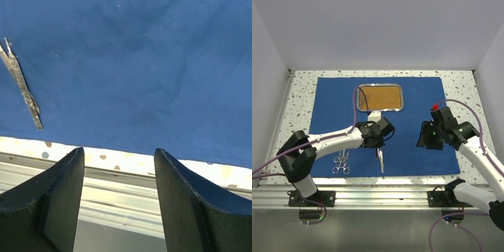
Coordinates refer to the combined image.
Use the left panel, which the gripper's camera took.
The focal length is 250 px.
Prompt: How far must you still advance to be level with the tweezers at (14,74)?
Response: About 6.3 inches.

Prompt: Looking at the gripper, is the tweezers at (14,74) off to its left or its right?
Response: Left.

